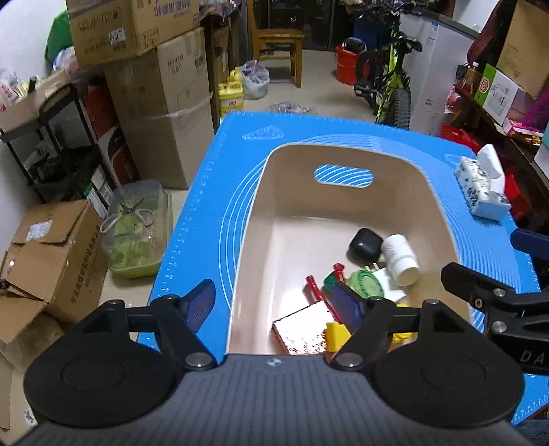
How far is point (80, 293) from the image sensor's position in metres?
0.62

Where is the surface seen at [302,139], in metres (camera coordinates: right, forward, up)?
(0.057, 0.525, 0.180)

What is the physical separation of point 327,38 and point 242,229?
3159 millimetres

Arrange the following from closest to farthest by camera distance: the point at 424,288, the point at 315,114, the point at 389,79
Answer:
1. the point at 424,288
2. the point at 389,79
3. the point at 315,114

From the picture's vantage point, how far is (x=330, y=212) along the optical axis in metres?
0.38

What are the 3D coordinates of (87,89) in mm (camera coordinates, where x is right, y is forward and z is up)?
(-690, 654, 490)

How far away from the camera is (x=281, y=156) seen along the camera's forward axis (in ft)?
1.01

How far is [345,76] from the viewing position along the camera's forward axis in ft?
6.21

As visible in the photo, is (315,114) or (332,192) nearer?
(332,192)

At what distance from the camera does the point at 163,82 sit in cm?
69.5

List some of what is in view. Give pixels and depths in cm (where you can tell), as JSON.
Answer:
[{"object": "chair", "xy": [279, 34], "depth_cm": 151.7}, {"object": "black case", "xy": [364, 242], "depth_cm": 32.8}, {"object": "clear tub", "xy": [137, 236]}, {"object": "beige bin", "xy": [343, 154], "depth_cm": 31.2}, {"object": "yellow block", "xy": [336, 334], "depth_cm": 22.4}, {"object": "white pill bottle", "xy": [399, 254], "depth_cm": 28.1}]

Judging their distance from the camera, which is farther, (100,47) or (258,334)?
(100,47)

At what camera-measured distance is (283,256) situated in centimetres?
34.2

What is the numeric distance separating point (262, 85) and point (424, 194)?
161.7cm

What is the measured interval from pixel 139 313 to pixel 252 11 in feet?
6.60

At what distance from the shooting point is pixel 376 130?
565mm

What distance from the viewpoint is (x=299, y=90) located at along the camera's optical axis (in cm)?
178.2

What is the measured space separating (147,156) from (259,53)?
4.065ft
